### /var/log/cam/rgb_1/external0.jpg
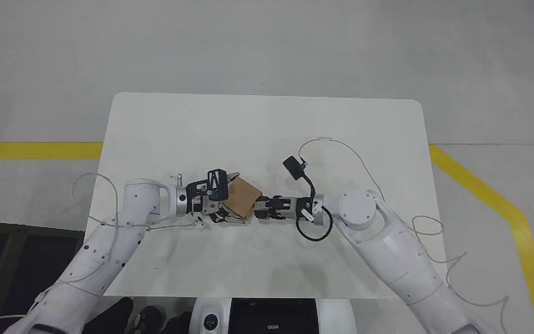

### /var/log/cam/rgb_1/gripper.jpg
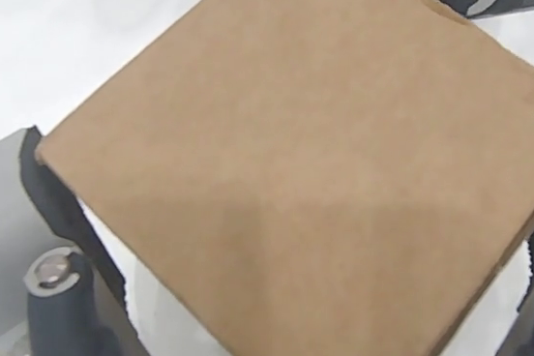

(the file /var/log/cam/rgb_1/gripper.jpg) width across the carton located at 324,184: 83 mm
